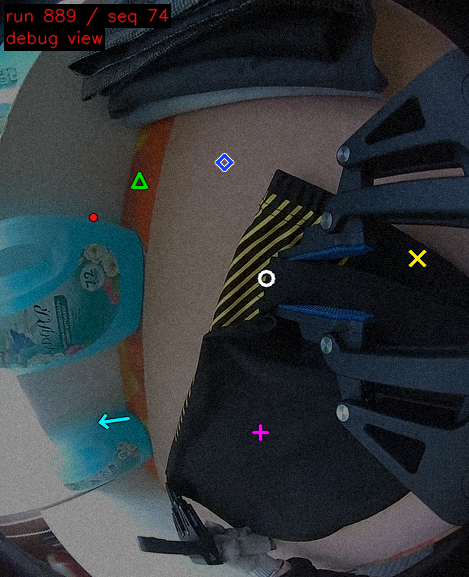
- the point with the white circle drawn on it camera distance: 12.0 centimetres
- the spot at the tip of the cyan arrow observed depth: 30.2 centimetres
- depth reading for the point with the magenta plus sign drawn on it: 14.6 centimetres
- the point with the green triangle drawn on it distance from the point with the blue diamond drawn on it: 12.6 centimetres
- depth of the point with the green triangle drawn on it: 21.7 centimetres
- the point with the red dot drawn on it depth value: 21.7 centimetres
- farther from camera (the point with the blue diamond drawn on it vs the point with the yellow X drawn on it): the point with the blue diamond drawn on it
